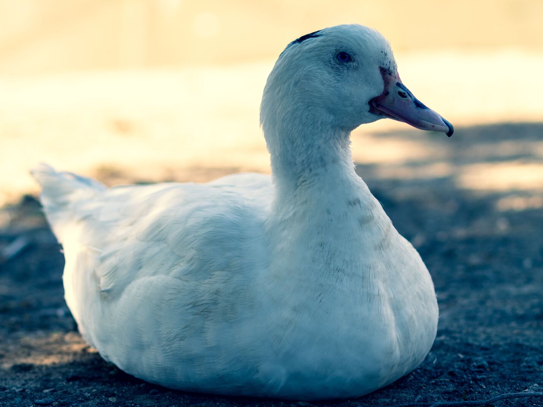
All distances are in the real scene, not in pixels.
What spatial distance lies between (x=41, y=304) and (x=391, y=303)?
2.86 m

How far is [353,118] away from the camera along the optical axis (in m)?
2.83

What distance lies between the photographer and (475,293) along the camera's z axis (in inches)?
185

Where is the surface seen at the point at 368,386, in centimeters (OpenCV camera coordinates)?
(40, 76, 283)

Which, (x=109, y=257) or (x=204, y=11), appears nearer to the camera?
(x=109, y=257)

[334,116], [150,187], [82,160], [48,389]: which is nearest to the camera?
[334,116]

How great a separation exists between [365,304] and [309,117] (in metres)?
0.79

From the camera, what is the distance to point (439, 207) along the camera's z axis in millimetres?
6786

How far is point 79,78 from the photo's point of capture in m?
13.5

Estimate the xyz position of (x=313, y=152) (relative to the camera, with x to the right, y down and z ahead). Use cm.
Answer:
(17, -21, 282)

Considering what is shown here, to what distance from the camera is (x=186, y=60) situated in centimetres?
1490

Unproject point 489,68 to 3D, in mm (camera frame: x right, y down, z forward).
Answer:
(4511, -2801, 14212)

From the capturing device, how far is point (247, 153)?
29.4 feet

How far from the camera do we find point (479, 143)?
30.4 ft

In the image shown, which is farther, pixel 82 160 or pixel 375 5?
pixel 375 5

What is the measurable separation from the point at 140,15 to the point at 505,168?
864 centimetres

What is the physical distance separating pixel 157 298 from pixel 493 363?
1.72 metres

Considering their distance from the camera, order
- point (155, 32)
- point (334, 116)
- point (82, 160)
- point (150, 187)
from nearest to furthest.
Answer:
point (334, 116)
point (150, 187)
point (82, 160)
point (155, 32)

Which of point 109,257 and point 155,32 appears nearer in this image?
point 109,257

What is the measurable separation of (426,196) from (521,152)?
2.19 m

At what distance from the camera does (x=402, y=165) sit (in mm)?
8414

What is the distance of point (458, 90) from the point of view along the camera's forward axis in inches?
484

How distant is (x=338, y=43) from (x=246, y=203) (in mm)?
871
